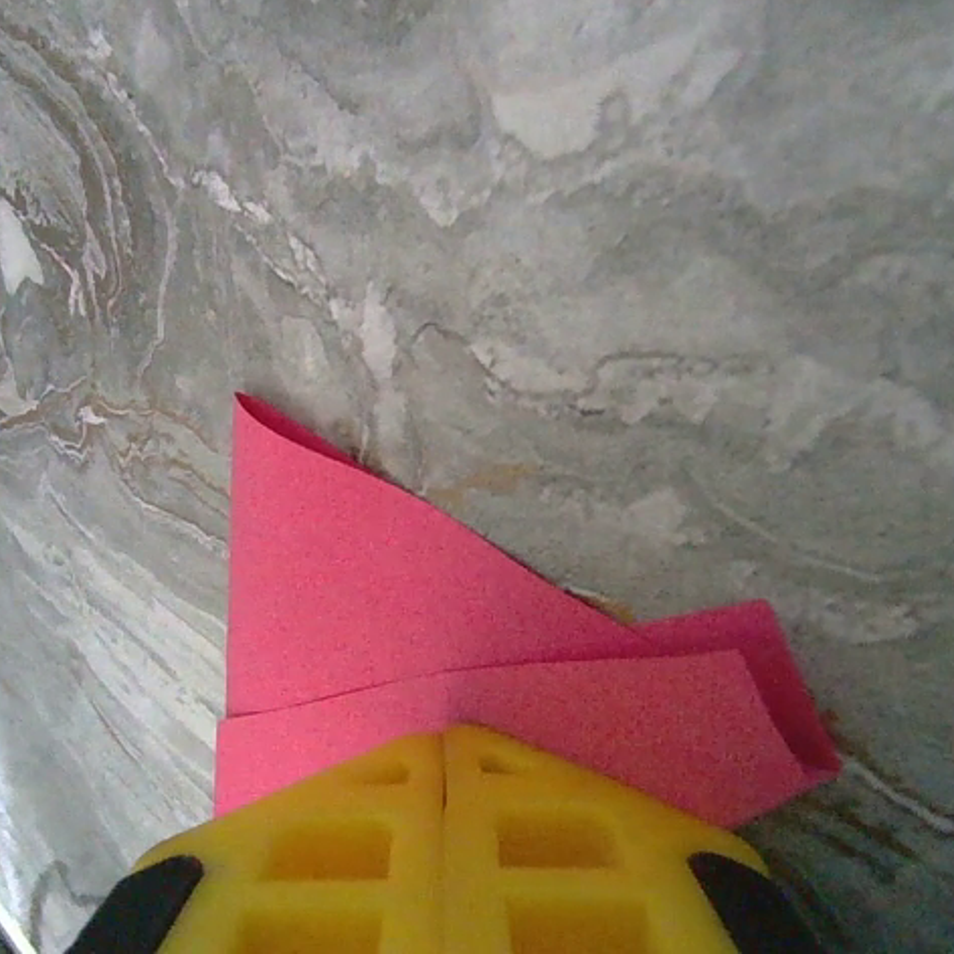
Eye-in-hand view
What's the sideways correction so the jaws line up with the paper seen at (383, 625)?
0.008 m to the left

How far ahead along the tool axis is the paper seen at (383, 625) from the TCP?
0.009 m

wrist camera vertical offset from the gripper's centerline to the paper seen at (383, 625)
0.014 m up

